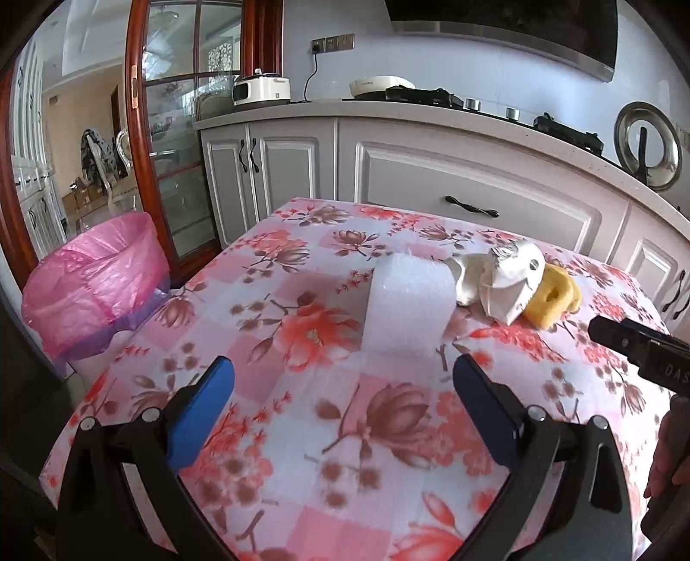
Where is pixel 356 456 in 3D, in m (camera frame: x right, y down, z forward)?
(0.008, 0.111, 0.145)

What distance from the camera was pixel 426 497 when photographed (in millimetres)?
119

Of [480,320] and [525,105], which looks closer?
[480,320]

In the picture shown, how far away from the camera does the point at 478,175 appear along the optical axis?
1.599ft

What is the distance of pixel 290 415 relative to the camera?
6.62 inches

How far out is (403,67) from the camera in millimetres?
845

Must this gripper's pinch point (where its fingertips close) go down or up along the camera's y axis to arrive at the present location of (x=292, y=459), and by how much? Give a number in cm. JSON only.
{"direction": "down", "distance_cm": 7.8}

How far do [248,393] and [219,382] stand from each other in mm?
99

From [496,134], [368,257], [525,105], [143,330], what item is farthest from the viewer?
[525,105]

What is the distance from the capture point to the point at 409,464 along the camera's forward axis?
13.9cm

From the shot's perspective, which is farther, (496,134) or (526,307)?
(496,134)

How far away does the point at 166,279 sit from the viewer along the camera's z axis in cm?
29.2

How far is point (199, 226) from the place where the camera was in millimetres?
1329

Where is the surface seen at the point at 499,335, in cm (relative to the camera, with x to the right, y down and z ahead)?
(15.1, 5.0, 22.5)

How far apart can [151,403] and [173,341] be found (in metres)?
0.070

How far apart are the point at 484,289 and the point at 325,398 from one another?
176mm

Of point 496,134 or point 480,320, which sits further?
point 496,134

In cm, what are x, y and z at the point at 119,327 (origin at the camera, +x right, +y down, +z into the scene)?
(-24.3, 4.7, 20.8)

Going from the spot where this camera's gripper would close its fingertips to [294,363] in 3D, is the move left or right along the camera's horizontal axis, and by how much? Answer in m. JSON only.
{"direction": "left", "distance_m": 0.039}

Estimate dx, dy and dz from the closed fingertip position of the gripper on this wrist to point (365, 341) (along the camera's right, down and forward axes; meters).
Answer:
(0.017, 0.011, 0.076)

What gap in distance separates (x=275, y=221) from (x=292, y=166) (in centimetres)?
43.4

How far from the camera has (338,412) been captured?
17.1cm

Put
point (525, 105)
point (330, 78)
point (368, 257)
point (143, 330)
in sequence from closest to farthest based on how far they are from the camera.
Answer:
point (143, 330) < point (368, 257) < point (525, 105) < point (330, 78)

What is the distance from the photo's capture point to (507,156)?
16.56 inches

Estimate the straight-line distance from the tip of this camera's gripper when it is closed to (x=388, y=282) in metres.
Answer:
0.066

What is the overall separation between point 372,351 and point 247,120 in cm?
87.2

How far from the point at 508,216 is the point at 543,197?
3.73 inches
